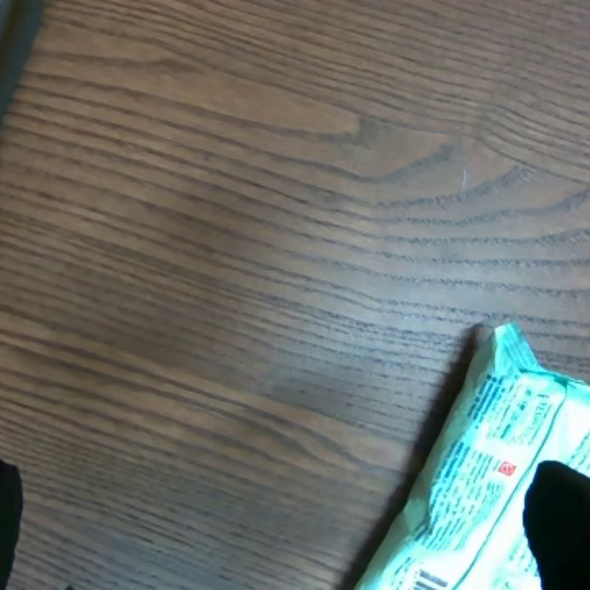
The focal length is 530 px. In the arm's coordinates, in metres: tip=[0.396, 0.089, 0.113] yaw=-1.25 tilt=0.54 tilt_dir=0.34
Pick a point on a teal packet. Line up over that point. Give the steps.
Teal packet: at (530, 417)
Going straight down, the gripper lands at: (268, 405)
Gap right in the picture ≈ 0.091 m
Gap up in the picture ≈ 0.000 m
Picture right, in the arm's axes = (cos(yaw), sin(yaw)) = (cos(-1.25), sin(-1.25)) = (0.315, -0.949)
Picture up, in the arm's axes = (-sin(yaw), cos(yaw)) = (0.949, 0.315)
Move = gap right × picture right + gap up × picture up = 0.091 × (0.315, -0.949) + 0.000 × (0.949, 0.315) = (0.029, -0.086) m
Goal = tip + move = (0.396, 0.089) + (0.029, -0.086) = (0.425, 0.003) m
Distance to move = √(0.029² + (-0.086)²) = 0.091 m
Already lined up (within 0.02 m)? 0.091 ≥ 0.02, so no
